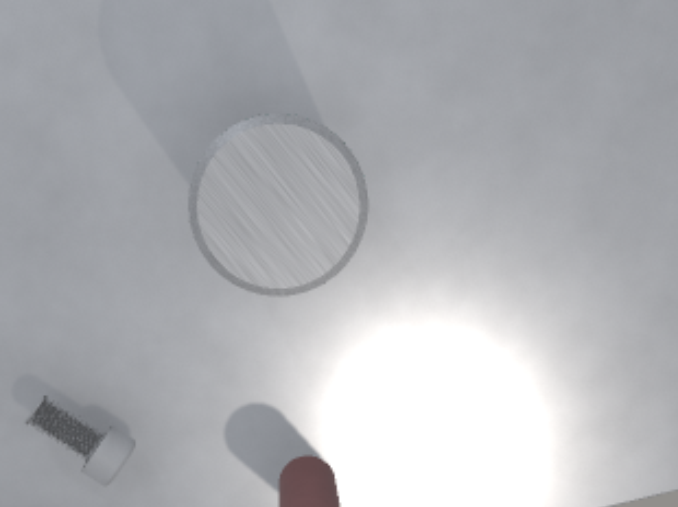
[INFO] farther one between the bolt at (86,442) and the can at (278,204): the bolt
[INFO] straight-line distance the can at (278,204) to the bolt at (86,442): 0.194 metres
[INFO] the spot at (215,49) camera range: 0.425 metres
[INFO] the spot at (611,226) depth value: 0.454 metres
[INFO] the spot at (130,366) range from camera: 0.443 metres
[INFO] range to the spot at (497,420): 0.464 metres
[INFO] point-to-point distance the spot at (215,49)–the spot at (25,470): 0.261 metres
